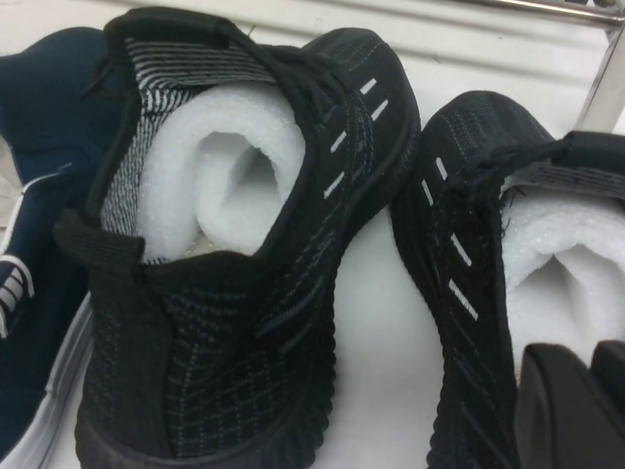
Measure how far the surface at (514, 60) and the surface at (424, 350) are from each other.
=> 29.2 centimeters
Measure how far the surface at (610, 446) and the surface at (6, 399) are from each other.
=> 18.2 centimeters
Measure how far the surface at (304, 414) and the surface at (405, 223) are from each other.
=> 11.7 centimeters
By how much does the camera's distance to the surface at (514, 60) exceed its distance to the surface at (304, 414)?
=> 25.1 centimeters
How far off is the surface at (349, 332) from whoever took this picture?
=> 27.6 centimeters
